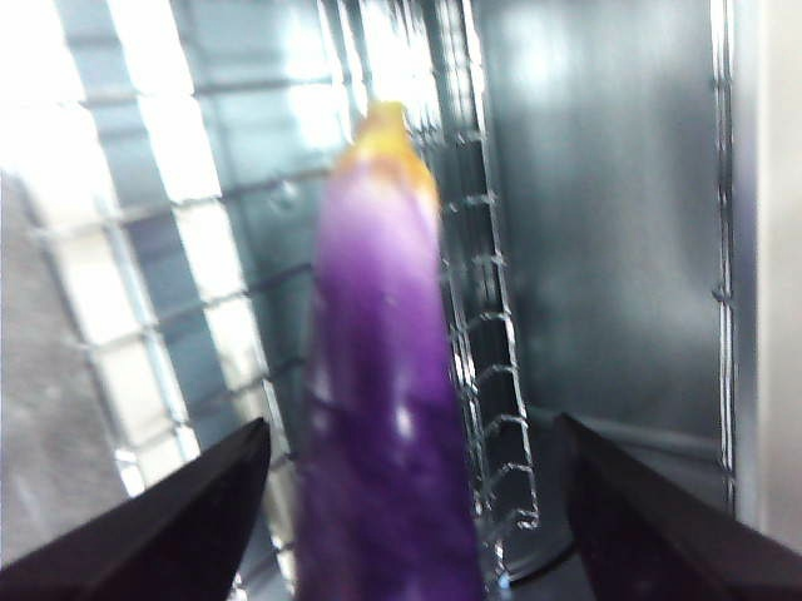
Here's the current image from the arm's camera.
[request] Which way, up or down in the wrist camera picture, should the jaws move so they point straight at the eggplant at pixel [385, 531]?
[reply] down
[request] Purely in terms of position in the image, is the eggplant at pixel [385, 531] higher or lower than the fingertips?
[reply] lower
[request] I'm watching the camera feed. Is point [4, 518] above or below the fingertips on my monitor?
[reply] below
